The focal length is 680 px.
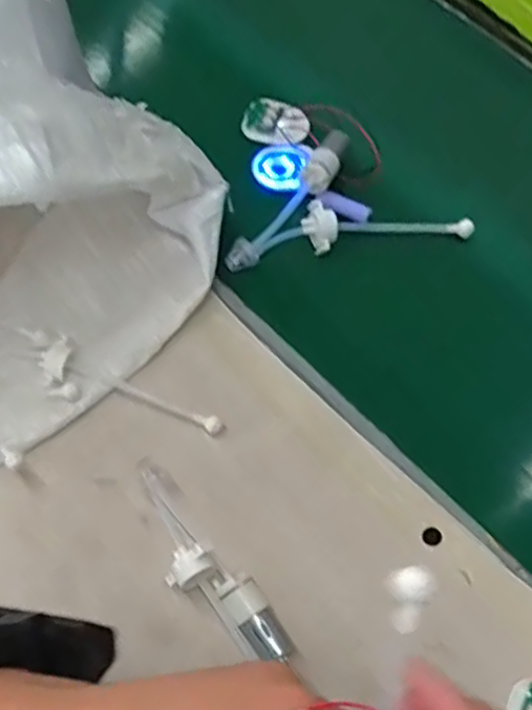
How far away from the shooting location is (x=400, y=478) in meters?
0.488

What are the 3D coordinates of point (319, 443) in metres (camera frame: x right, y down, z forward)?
(0.039, 0.065, 0.494)

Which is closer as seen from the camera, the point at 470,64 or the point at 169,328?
the point at 169,328

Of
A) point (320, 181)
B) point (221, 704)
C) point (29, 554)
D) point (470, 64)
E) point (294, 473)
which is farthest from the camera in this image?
point (470, 64)

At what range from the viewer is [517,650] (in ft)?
1.456

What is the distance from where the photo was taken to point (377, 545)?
0.468 metres

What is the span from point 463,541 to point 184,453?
20.6 cm

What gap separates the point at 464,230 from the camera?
0.619 meters

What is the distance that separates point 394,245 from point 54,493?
354 millimetres

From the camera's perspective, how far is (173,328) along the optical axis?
0.526 m

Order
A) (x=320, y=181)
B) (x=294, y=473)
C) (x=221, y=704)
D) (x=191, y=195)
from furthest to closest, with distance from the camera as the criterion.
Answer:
(x=320, y=181)
(x=191, y=195)
(x=294, y=473)
(x=221, y=704)

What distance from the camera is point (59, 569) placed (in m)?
0.434

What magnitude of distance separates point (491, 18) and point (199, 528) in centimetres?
61.5

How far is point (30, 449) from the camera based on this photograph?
1.575 feet

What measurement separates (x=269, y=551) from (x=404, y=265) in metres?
0.288

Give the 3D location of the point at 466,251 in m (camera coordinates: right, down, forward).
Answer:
(0.173, -0.087, 0.628)

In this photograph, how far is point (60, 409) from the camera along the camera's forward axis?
0.495 m

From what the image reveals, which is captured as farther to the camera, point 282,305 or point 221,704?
point 282,305

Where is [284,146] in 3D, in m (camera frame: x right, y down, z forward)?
(0.015, -0.188, 0.664)

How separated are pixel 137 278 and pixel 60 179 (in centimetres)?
17.4

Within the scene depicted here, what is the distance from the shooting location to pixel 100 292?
56.9cm

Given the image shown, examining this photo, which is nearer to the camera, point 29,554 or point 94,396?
point 29,554

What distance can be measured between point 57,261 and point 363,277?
262mm
